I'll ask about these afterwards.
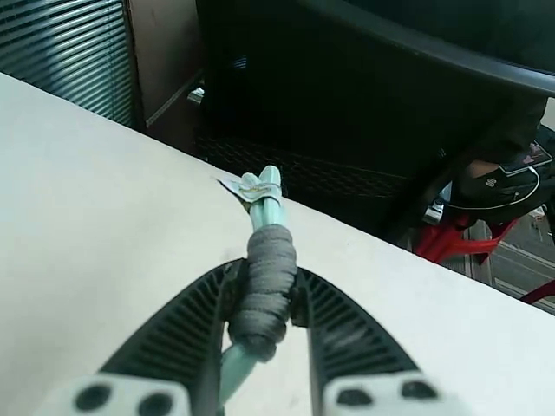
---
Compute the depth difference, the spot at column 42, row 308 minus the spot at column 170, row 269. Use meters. -0.043 m
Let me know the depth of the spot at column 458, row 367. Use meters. 0.333 m
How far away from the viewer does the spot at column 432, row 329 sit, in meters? 0.350 m
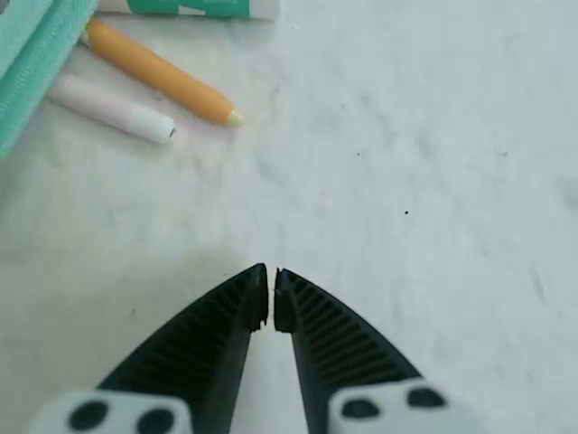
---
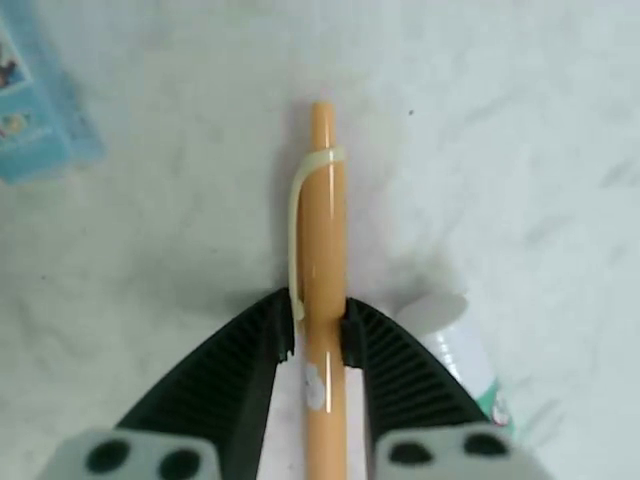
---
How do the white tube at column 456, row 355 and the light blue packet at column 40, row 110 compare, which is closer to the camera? the light blue packet
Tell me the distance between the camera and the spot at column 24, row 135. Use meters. 0.100 m
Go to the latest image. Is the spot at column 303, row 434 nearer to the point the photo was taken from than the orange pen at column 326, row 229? nope
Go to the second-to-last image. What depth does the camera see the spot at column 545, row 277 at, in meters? 0.162 m
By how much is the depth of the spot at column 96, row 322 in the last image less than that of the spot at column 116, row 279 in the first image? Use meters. 0.179 m
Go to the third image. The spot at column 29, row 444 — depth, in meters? 0.131 m
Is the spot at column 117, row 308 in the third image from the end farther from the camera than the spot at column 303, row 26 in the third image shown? yep
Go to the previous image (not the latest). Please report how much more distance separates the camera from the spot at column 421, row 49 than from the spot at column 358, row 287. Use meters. 0.026 m
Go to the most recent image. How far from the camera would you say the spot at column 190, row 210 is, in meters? 0.119 m
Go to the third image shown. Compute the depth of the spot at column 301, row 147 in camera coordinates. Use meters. 0.118 m
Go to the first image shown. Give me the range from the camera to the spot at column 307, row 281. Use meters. 0.127 m
